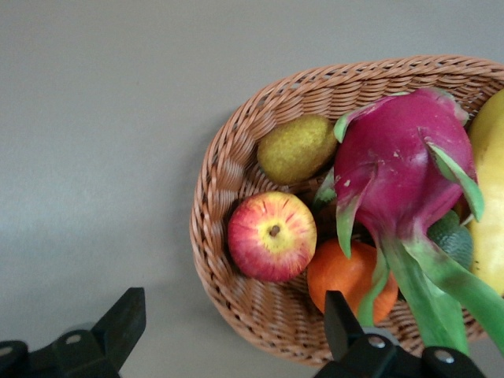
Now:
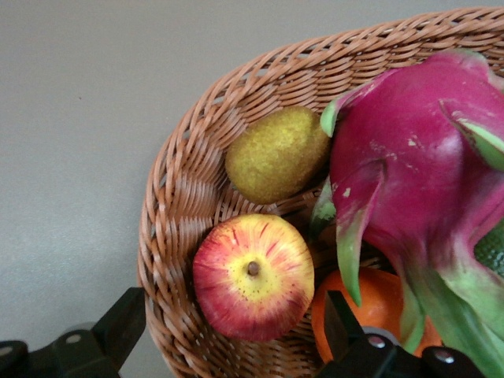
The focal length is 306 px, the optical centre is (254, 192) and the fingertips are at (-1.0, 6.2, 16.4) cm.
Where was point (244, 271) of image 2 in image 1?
[267, 232]
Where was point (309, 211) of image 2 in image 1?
[313, 194]
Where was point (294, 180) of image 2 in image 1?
[308, 170]
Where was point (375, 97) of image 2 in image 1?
[374, 117]
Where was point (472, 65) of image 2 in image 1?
[445, 102]
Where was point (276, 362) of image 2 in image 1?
[277, 302]
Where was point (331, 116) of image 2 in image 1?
[343, 128]
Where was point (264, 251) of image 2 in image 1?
[285, 219]
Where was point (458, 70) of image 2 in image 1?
[434, 105]
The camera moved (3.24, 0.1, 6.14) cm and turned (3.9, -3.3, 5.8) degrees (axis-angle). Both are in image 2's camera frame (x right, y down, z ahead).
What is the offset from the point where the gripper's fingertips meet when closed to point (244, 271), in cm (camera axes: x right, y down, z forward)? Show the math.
In image 1: (267, 232)
Lens distortion: small
Without the rotation = (267, 232) rotated by (-3.9, 3.3, -5.8) degrees = (290, 251)
Disparity in x = 290 - 244 = 46 px
Pixels from centre = 290 - 254 = 36 px
Depth = (focal length × move right - pixels from centre × move ahead) / disparity = (306 × 3.24 - 36 × 6.14) / 46 = (991.44 - 221.04) / 46 = 770.4 / 46 = 16.7 cm
Right of the camera = (x - centre x) × depth / focal length = (244 - 254) × 16.7 / 306 = -0.5 cm
Down from the camera = (y - centre y) × depth / focal length = (271 - 192) × 16.7 / 306 = 4.3 cm
Offset = (right, down, depth) - fingertips = (-0.5, 4.3, 16.7) - (-1.0, 6.2, 16.4) = (0.5, -1.9, 0.3) cm
Between the fingers? no
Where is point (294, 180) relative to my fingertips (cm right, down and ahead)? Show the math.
In image 1: (308, 170)
Lens distortion: small
Without the rotation = (308, 170) rotated by (-3.9, 3.3, -5.8) degrees = (325, 184)
Disparity in x = 325 - 294 = 31 px
Pixels from centre = 325 - 254 = 71 px
Depth = (focal length × move right - pixels from centre × move ahead) / disparity = (306 × 3.24 - 71 × 6.14) / 31 = (991.44 - 435.94) / 31 = 555.5 / 31 = 17.9 cm
Right of the camera = (x - centre x) × depth / focal length = (294 - 254) × 17.9 / 306 = 2.3 cm
Down from the camera = (y - centre y) × depth / focal length = (180 - 192) × 17.9 / 306 = -0.7 cm
Offset = (right, down, depth) - fingertips = (2.3, -0.7, 17.9) - (-1.0, 6.2, 16.4) = (3.3, -6.9, 1.5) cm
Between the fingers? no
